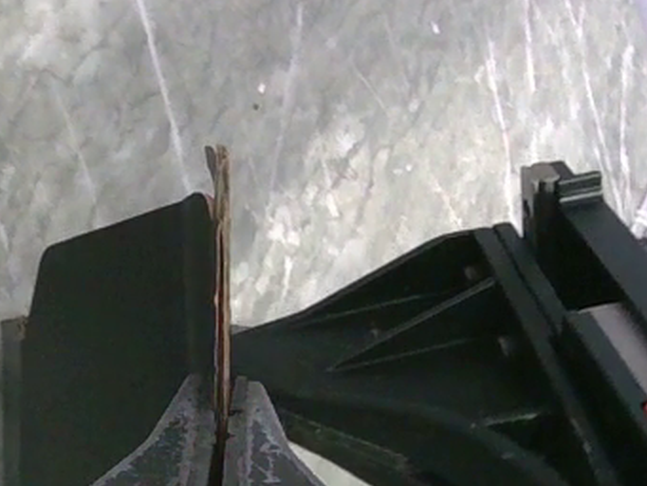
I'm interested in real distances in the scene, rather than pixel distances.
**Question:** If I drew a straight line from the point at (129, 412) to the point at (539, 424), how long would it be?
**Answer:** 82 millimetres

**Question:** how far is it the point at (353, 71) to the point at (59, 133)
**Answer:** 155 millimetres

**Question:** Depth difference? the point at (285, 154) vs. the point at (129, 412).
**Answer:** 164 millimetres

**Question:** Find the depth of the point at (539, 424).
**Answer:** 163 millimetres

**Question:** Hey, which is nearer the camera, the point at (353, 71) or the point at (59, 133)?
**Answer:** the point at (59, 133)

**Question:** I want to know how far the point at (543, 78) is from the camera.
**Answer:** 506 millimetres

